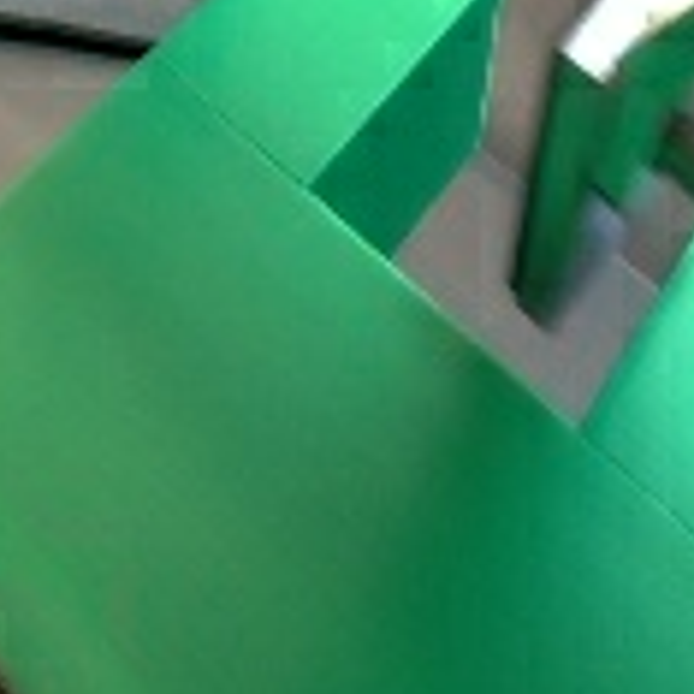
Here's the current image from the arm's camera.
Query: Taking point (299, 204) as the closer one, how much farther is point (121, 32)? I need it in inches. Number only.
Result: 9.3
Query: Which is closer: point (667, 441), point (477, 311)?
Result: point (667, 441)
Query: Is point (501, 293) or point (613, 602) the nearer one?
Result: point (613, 602)
Query: Please report the distance between the lens and point (613, 554). I need it in inches. Number only.
Result: 4.0
Query: what's the real distance point (667, 441) to point (613, 602)
I need it in inches. Number only.
Result: 0.6
